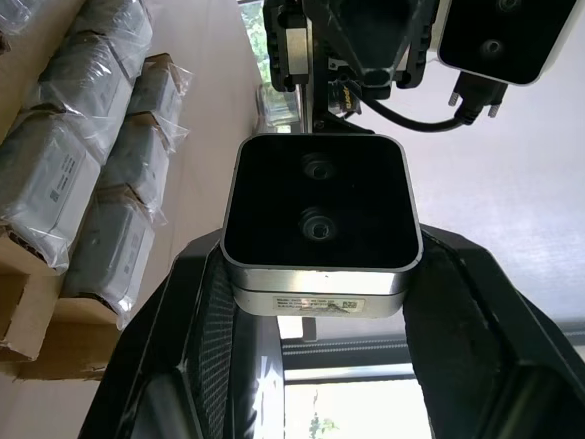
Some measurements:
### Need the closer of the surface at [262, 247] and the surface at [158, 318] to the camera.
I'd say the surface at [158, 318].

### Is the surface at [194, 36] nearer to the point the photo was taken from than the surface at [167, 58]?
no

### camera to the surface at [125, 234] distance pls
Answer in inches.
Depth: 7.1 inches.

### From this vantage point, how far off is the surface at [93, 293] (inches)?
6.3 inches from the camera.

### Measure the straight-line distance from the surface at [167, 58] to the surface at [262, 247]. Answer in inches.
8.8 inches or so.

